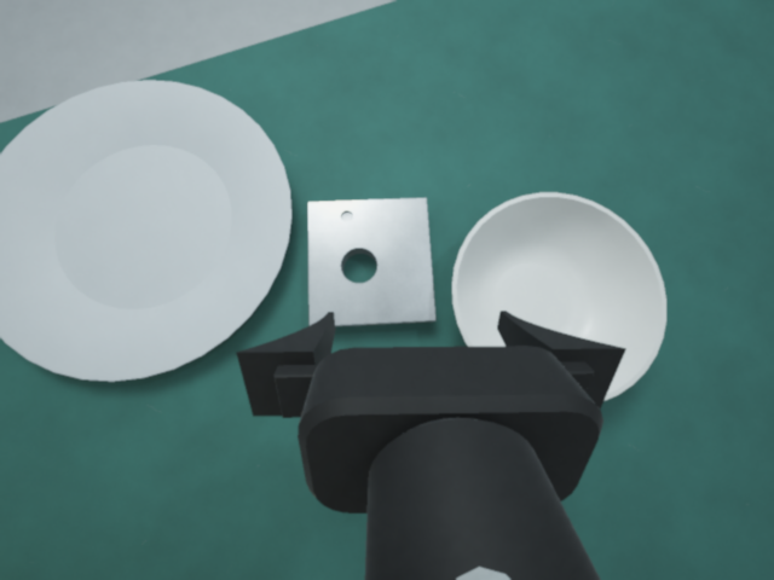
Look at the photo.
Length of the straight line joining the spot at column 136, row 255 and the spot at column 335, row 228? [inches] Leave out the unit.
6.3
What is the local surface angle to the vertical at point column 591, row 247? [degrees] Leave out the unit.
41
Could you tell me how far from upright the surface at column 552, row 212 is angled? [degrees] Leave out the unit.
31
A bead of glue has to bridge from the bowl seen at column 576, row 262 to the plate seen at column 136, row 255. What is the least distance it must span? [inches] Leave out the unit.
4.9
